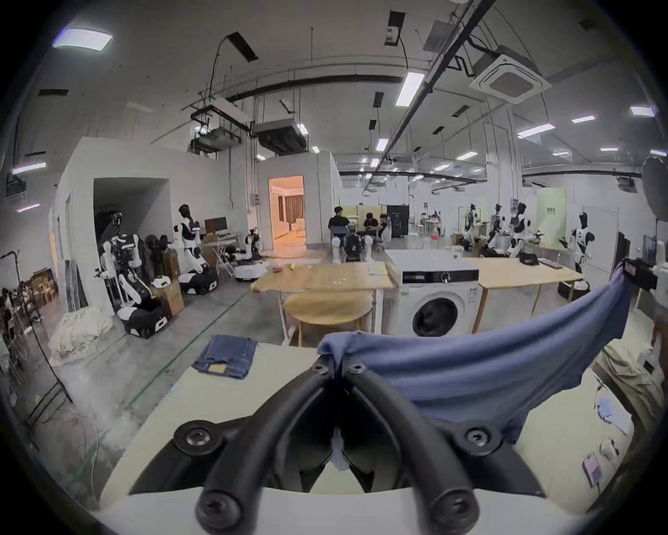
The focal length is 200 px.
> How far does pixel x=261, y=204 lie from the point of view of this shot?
587.2cm, roughly.
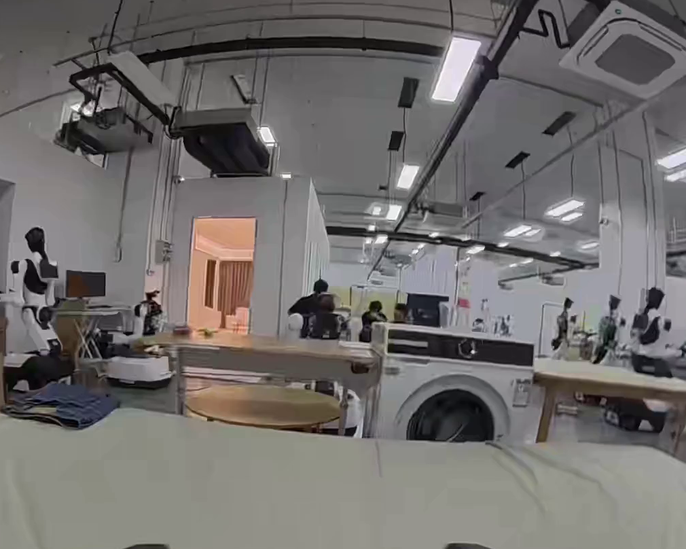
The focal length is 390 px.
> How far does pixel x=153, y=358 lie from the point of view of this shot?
354.8cm, roughly.
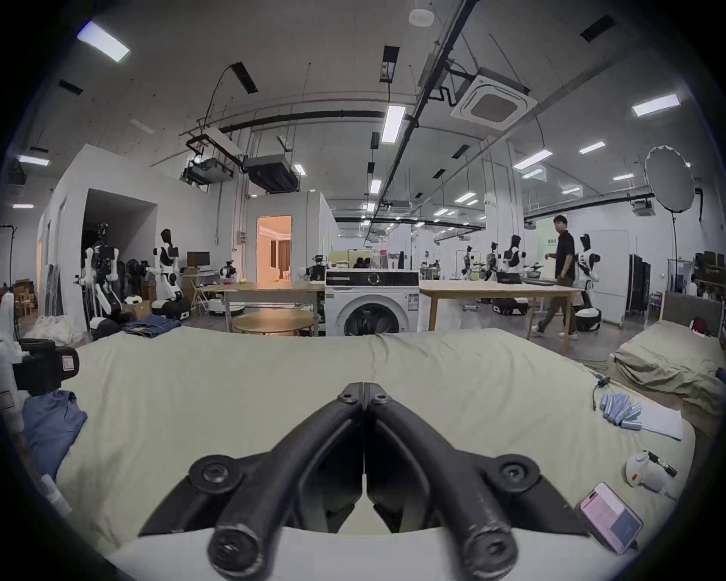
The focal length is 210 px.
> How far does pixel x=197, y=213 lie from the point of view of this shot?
442.1cm, roughly.
